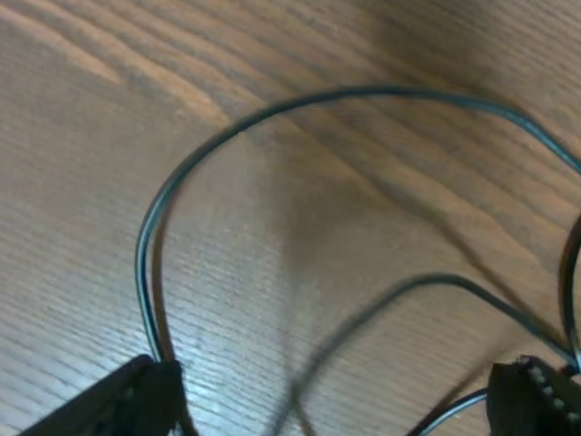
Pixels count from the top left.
> Which is at less depth: the spot at pixel (20, 269) or the spot at pixel (160, 430)? Format: JSON
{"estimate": "spot at pixel (160, 430)"}
> Estimate the distance that separates the spot at pixel (261, 41) and the spot at pixel (20, 269). Measure in inches. Format: JSON
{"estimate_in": 5.9}
> For this image, determine the depth of the spot at pixel (472, 155). Measure in inches. Format: JSON
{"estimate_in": 9.4}
> I want to know how far the spot at pixel (169, 189) is from the spot at pixel (160, 430). Measure in inches. Format: JSON
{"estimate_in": 6.5}
> Give me the range from the camera to the spot at pixel (264, 49). Measure in inches. Format: JSON
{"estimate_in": 9.4}
> What's the distance to the spot at pixel (261, 41) from the camera position? Measure in inches. Format: JSON
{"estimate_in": 9.4}
